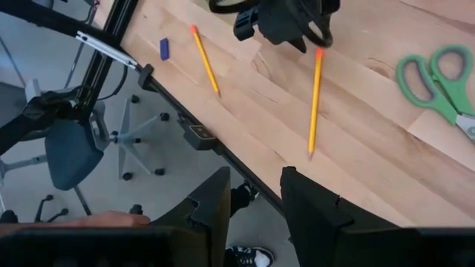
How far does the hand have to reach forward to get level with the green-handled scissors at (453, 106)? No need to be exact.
19 centimetres
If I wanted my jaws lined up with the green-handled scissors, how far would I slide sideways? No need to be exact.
right 25 centimetres
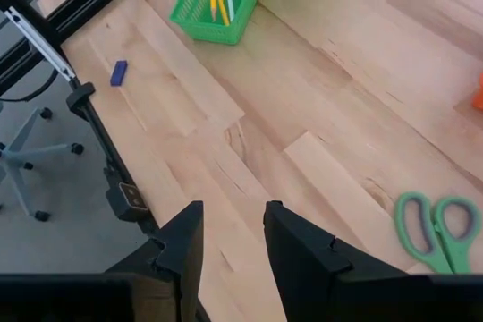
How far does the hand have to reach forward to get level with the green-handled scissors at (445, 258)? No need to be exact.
15 centimetres
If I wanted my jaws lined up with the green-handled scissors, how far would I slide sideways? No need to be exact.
right 23 centimetres
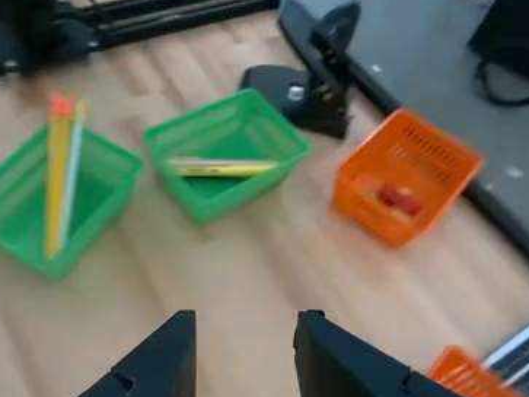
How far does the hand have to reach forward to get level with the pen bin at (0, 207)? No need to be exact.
36 centimetres
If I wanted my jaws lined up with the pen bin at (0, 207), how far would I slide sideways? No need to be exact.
left 22 centimetres
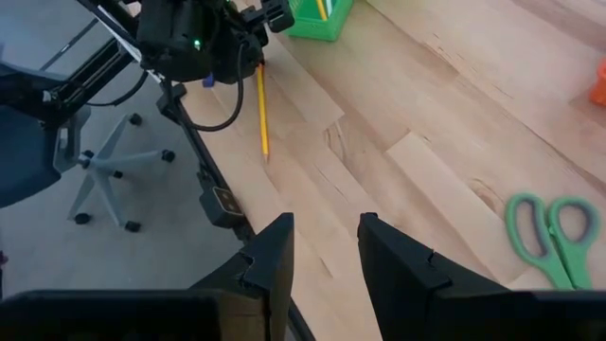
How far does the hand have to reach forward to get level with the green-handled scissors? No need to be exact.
14 centimetres
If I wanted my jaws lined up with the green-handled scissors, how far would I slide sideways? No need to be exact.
right 24 centimetres
